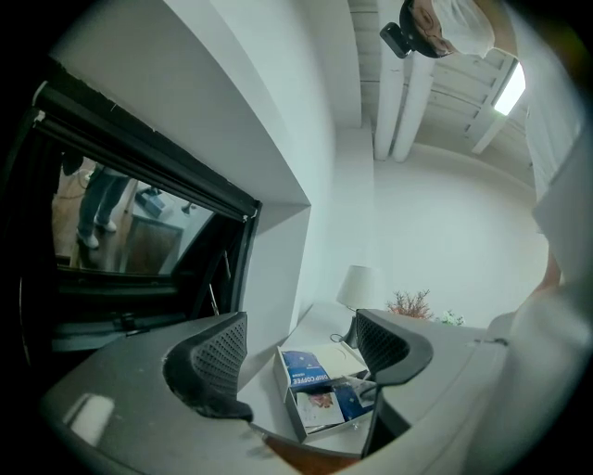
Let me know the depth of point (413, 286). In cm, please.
103.9 centimetres.
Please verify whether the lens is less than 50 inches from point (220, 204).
Yes.
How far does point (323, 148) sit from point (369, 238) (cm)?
80.1 centimetres.
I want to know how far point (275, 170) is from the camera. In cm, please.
40.6 centimetres.
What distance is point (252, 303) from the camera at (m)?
0.656 metres.
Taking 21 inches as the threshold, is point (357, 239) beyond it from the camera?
Yes.
